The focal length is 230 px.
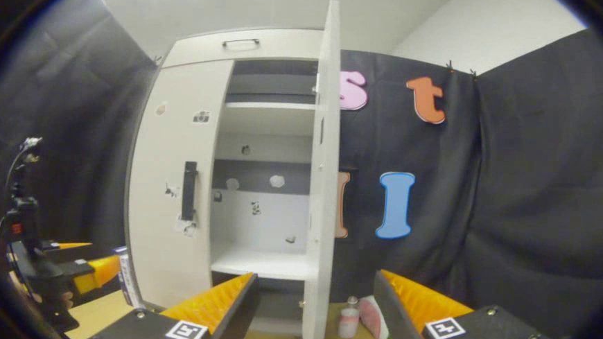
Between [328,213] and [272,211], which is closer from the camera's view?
[328,213]

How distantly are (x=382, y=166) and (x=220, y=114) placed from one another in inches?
24.43

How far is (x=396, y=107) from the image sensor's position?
2.758 ft

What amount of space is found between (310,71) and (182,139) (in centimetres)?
40.9

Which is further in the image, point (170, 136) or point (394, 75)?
point (394, 75)

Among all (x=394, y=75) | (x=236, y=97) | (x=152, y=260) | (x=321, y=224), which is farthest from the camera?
(x=394, y=75)

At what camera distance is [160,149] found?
0.450 m

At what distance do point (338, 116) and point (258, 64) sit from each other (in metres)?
0.434

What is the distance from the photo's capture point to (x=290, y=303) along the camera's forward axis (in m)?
0.644

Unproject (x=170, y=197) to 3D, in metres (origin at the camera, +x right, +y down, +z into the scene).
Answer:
(-0.305, 0.069, 0.445)

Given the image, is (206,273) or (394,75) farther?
(394,75)

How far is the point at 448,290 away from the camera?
2.535 ft

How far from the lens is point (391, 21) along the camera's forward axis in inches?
55.72

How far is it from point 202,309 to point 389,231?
84.7 centimetres

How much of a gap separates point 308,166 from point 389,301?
67.1 cm

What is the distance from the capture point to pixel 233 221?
28.87 inches

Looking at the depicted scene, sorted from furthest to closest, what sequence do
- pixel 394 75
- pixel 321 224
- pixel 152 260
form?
pixel 394 75 → pixel 152 260 → pixel 321 224

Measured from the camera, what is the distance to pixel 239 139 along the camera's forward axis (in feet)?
2.499

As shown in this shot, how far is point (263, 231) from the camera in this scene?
0.736m

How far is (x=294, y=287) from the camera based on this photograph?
0.742 m

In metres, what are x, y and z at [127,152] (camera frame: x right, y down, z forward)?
(-0.458, -0.060, 0.446)

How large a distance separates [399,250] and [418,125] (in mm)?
606

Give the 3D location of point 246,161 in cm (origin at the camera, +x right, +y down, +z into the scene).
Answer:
(-19.3, -3.4, 75.7)
